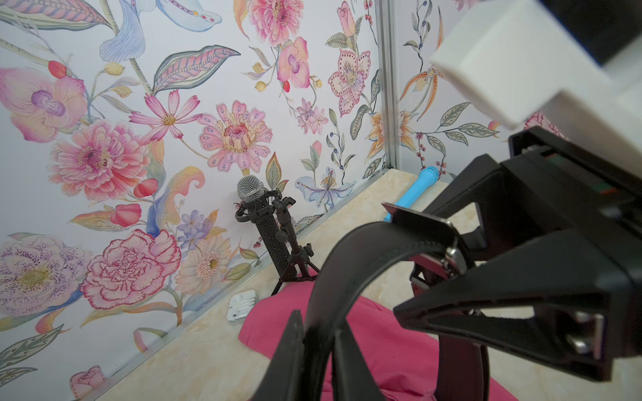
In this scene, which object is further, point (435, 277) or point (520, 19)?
point (435, 277)

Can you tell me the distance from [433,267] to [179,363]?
19.76 inches

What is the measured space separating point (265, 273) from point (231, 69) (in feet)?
1.35

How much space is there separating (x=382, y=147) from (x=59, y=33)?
75.7 centimetres

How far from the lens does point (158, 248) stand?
43.1 centimetres

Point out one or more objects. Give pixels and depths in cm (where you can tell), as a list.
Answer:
- belt strap (350, 256)
- white earphone case (242, 305): 46.0 cm

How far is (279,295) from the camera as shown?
42.6 centimetres

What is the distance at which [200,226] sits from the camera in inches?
18.47

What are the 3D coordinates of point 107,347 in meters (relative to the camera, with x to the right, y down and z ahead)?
(-0.395, 0.268, 0.423)

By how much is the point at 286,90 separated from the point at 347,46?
216mm

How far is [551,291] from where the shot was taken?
77 millimetres

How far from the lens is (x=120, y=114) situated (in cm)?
35.1

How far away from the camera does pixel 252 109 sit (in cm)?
47.6

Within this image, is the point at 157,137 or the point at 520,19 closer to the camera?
the point at 520,19

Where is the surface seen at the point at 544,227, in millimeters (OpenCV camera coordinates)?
(104, 14, 103)

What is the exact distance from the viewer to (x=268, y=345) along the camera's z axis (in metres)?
0.39

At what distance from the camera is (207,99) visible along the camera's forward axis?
1.373 feet

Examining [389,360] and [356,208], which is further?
[356,208]
